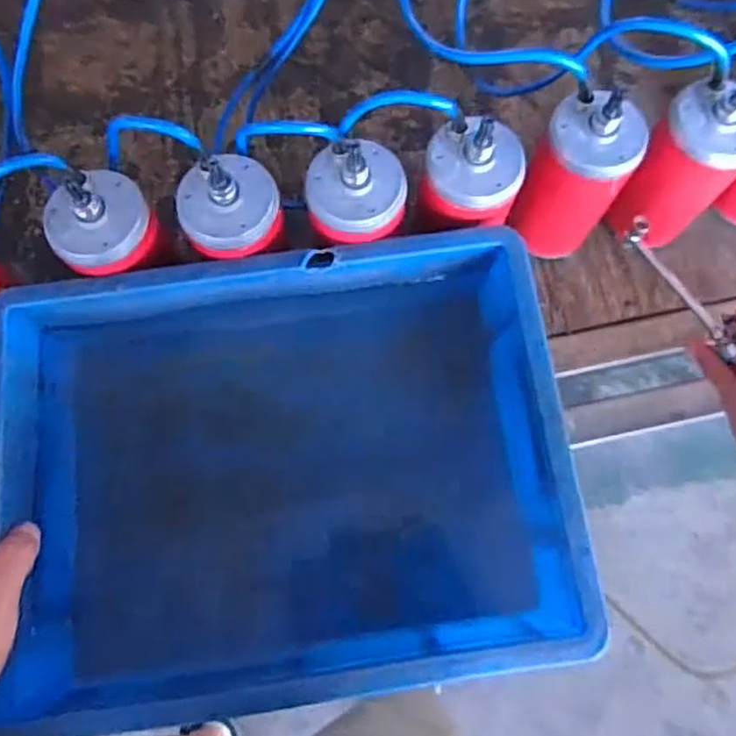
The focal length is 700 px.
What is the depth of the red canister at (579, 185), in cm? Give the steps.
Endpoints: (630, 100), (528, 251)
Physical size ≈ 15.3 cm
Apparent size = √((630 - 528)² + (251 - 100)²) = 182 px
Distance = focal length × physical size / apparent size = 700 × 15.3 / 182 = 58.8 cm
